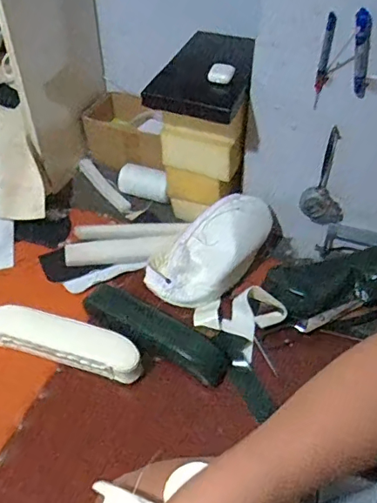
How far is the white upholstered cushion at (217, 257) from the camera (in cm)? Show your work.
Edge pixels: (159, 298), (268, 204)
Real size ≈ 28.8 cm
Size in pixels = √((268 - 159)² + (298 - 204)²) = 144 px
Focal length ≈ 500 px
Depth = focal length × real size / size in pixels = 500 × 28.8 / 144 = 100.0 cm
